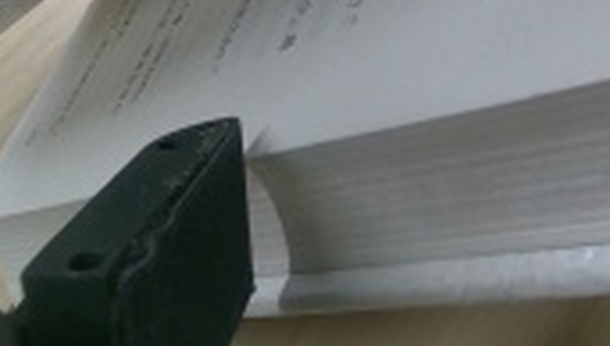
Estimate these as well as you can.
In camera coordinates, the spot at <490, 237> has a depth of 9 cm.
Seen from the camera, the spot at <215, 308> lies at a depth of 9 cm.
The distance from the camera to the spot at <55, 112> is 18 cm.
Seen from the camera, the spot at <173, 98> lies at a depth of 13 cm.
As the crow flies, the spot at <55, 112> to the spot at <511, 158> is 13 cm.
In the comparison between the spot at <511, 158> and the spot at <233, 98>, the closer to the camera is the spot at <511, 158>.
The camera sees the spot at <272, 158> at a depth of 10 cm.
